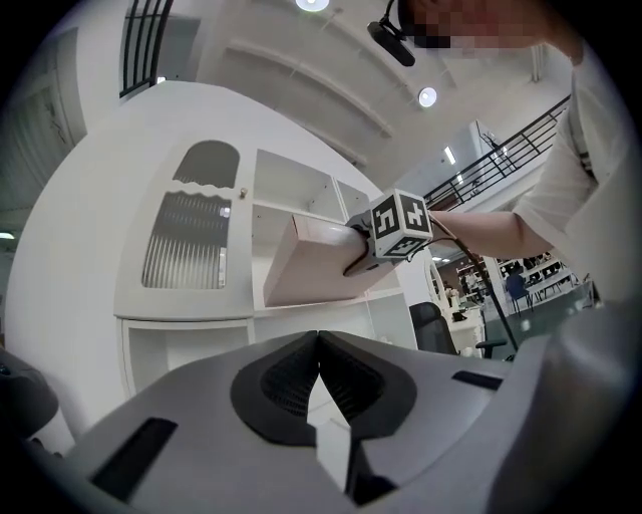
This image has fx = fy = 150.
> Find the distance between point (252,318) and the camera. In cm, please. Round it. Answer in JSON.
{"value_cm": 29}
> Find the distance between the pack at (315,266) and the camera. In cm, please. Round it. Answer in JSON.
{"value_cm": 28}
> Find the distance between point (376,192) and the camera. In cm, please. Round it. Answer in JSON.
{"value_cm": 170}
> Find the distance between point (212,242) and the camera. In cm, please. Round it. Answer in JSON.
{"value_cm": 29}
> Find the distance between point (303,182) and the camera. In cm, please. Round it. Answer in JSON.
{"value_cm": 70}
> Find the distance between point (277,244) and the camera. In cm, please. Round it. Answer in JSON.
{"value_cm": 64}
